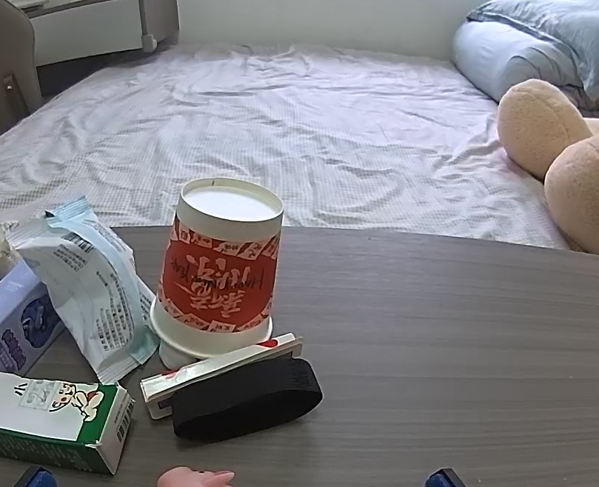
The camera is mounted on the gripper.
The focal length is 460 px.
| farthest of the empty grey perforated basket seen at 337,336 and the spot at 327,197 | Not found. |
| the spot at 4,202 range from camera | 23.7 in. |
